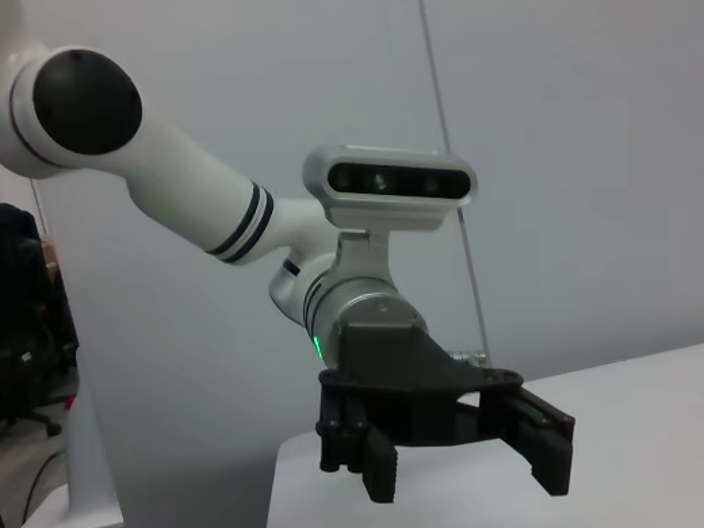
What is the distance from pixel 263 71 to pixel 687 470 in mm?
535

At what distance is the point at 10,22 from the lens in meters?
0.469

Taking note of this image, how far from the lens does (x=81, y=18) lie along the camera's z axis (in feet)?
2.665

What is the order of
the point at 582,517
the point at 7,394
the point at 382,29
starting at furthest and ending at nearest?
1. the point at 7,394
2. the point at 382,29
3. the point at 582,517

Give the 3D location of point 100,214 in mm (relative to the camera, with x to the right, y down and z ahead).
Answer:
(-255, -50, 845)

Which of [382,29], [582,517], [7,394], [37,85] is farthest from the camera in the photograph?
[7,394]

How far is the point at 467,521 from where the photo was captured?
1.944ft

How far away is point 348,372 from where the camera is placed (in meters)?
0.417

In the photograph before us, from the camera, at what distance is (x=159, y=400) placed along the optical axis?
34.60 inches

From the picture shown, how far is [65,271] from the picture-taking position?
0.850 m

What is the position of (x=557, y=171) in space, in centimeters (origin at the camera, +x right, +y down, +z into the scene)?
(22.0, -10.0, 87.4)

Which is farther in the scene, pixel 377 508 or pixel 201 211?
pixel 377 508

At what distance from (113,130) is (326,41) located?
0.406 metres

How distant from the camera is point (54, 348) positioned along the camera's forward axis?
342.7cm

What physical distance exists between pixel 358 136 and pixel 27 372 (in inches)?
114.48

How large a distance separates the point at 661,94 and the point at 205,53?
18.91 inches

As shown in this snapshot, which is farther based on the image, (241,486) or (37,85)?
(241,486)

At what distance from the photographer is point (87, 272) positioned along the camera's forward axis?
2.800 ft

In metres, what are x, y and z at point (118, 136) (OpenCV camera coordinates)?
(-0.134, -0.074, 0.476)

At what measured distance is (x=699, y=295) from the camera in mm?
907

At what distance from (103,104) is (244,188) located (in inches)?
4.46

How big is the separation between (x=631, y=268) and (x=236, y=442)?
47.1 cm
